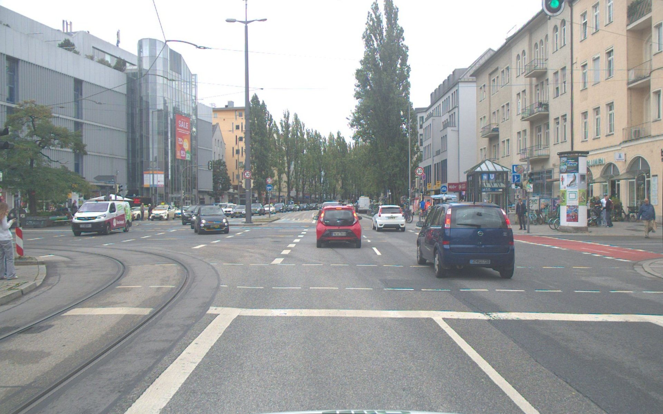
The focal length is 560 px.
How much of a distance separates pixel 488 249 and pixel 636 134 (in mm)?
29993

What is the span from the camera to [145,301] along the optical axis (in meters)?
8.91

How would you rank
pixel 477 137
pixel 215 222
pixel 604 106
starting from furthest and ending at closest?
pixel 477 137
pixel 604 106
pixel 215 222

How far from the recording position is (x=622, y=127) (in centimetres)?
3875

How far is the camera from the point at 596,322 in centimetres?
757

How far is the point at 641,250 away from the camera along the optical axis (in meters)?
19.0

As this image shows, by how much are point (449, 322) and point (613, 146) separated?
124 feet

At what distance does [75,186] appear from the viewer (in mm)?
52167

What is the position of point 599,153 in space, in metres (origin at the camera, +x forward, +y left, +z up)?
(42.02, -19.79, 3.63)

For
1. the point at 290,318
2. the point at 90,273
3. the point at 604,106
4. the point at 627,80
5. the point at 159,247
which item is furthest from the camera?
the point at 604,106

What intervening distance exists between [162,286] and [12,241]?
352cm

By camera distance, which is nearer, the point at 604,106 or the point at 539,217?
the point at 539,217

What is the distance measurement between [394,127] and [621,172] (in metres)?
41.7

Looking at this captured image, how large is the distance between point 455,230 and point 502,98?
5722 centimetres

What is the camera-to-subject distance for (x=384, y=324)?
7249 millimetres

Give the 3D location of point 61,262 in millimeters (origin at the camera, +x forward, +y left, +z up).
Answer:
(15485, 7648, -1551)

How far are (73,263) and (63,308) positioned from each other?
7.38 meters

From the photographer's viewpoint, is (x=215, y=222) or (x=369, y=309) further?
(x=215, y=222)

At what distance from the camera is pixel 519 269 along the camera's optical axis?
13.8 m

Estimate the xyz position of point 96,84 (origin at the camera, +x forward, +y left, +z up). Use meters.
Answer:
(77.45, 33.38, 15.75)

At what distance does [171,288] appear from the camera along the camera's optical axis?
10.2 m

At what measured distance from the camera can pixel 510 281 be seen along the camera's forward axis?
11713 millimetres

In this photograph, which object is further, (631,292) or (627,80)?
(627,80)
